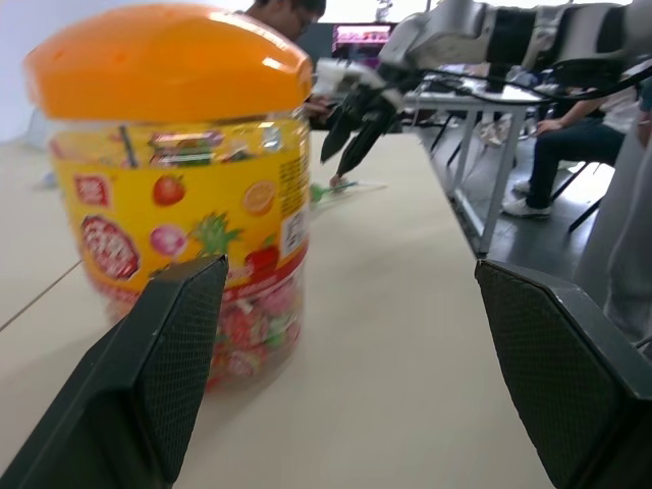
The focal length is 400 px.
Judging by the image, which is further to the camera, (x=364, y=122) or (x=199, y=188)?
(x=364, y=122)

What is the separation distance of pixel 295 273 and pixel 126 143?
9.7 centimetres

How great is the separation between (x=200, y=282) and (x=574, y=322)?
68 millimetres

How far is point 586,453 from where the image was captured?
0.202 feet

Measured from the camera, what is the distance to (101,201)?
0.511 ft

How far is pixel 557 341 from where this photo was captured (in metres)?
0.07

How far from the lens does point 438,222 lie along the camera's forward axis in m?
0.43

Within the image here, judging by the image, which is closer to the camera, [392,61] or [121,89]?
[121,89]

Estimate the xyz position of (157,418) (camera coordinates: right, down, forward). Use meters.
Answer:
(-0.026, 0.027, 0.062)

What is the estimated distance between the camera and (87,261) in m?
0.18

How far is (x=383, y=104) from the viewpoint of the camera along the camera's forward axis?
16.56 inches

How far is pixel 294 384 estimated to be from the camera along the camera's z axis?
0.760 feet

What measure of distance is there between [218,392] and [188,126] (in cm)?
14.8

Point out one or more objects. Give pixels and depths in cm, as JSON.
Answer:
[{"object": "jar", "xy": [172, 194], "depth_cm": 15.2}]

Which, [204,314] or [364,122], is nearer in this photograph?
[204,314]

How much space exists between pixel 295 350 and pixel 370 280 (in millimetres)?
98

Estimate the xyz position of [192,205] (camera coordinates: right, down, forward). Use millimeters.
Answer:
(-52, -16, 155)

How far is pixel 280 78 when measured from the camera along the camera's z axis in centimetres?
16.2
